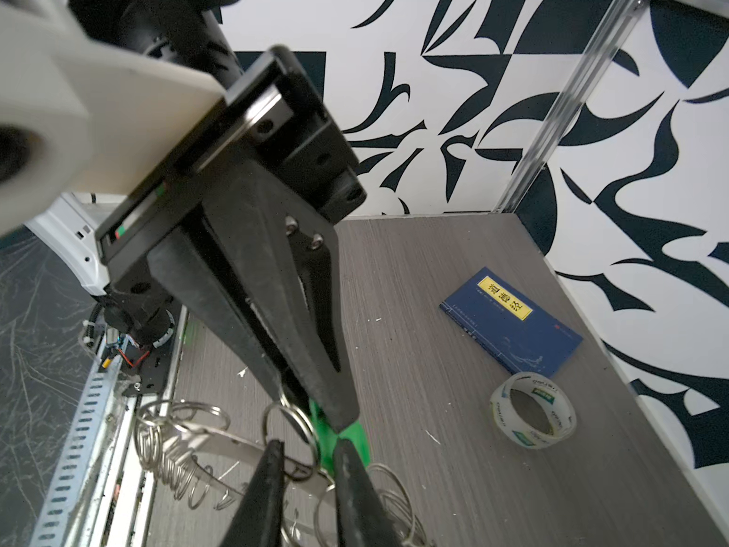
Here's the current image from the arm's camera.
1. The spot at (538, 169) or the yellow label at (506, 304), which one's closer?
the yellow label at (506, 304)
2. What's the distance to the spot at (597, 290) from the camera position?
0.661 metres
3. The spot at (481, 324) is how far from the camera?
0.587 metres
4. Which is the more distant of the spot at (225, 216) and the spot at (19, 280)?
the spot at (19, 280)
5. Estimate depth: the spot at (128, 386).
0.417 metres
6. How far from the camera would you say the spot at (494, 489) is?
0.447 metres
